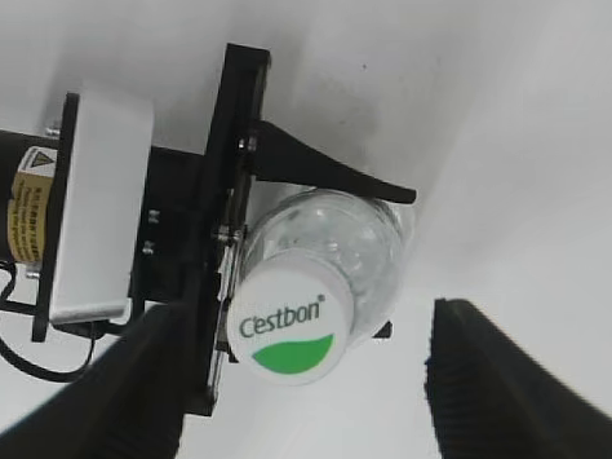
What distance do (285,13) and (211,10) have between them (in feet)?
0.128

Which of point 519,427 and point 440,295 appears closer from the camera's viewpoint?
point 519,427

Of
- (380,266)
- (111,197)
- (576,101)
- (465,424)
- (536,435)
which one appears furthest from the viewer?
(576,101)

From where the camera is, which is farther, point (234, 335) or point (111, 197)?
point (111, 197)

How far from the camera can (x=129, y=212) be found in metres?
0.195

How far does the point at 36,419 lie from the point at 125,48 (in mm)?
287

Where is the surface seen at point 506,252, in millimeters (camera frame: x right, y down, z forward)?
(102, 12, 321)

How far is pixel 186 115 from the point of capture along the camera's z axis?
0.337m

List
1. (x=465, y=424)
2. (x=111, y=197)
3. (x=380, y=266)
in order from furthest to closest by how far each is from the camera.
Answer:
(x=380, y=266) → (x=111, y=197) → (x=465, y=424)

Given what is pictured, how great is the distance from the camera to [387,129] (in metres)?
0.321

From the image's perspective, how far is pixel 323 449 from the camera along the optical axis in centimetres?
35.2

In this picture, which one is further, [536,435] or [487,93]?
[487,93]

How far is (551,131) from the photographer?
30.9cm

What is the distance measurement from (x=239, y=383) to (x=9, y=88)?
20.4 centimetres

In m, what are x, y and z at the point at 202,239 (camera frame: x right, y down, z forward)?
(-0.041, 0.004, 0.250)

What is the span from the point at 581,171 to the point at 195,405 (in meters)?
0.214

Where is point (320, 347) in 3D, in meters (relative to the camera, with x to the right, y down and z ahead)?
(0.004, 0.030, 0.163)

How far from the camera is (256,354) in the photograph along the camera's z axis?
16.5 centimetres

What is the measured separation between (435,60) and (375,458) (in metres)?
0.213

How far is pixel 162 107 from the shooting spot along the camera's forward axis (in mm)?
338

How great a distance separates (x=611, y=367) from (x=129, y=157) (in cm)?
26.2

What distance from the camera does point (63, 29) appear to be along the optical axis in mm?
339

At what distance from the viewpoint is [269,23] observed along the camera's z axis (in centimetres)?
32.2
